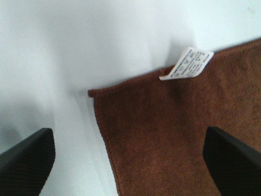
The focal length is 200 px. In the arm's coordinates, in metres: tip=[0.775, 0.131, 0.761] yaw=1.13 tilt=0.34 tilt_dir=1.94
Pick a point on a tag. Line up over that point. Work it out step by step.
Tag: at (187, 62)
Going straight down, the gripper lands at: (120, 128)
Error right in the picture ≈ 0.042 m
Error up in the picture ≈ 0.047 m
Picture right, in the arm's axes = (cos(yaw), sin(yaw)) = (cos(1.13), sin(1.13)) = (0.427, 0.904)
Picture up, in the arm's axes = (-sin(yaw), cos(yaw)) = (-0.904, 0.427)
Move = error right · picture right + error up · picture up = 0.042 · (0.427, 0.904) + 0.047 · (-0.904, 0.427) = (-0.025, 0.058) m
Target = tip + move = (0.775, 0.131) + (-0.025, 0.058) = (0.750, 0.189) m
Distance to move = √((-0.025)² + 0.058²) = 0.063 m
Lined up before the move (within 0.02 m)? 0.063 ≥ 0.02, so no
